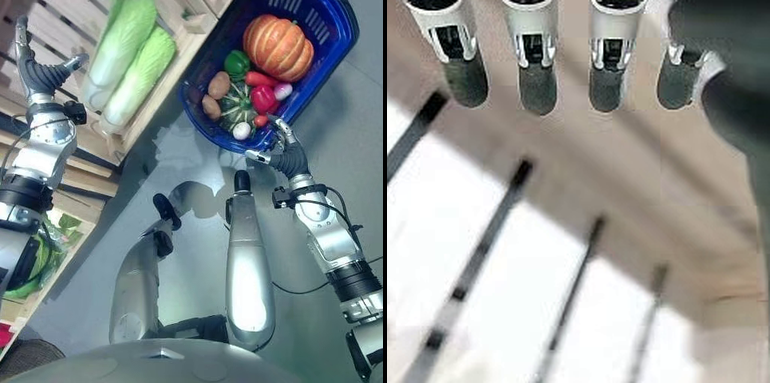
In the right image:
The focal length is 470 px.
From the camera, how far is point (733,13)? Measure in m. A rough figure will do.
Approx. 0.06m.
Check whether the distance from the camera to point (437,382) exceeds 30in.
No.
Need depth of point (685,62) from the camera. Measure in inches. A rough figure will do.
Approx. 6in.
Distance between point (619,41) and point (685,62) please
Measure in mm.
Approx. 24mm.
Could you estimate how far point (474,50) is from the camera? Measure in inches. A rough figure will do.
Approx. 6in.
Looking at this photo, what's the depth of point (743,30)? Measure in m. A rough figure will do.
Approx. 0.06m.
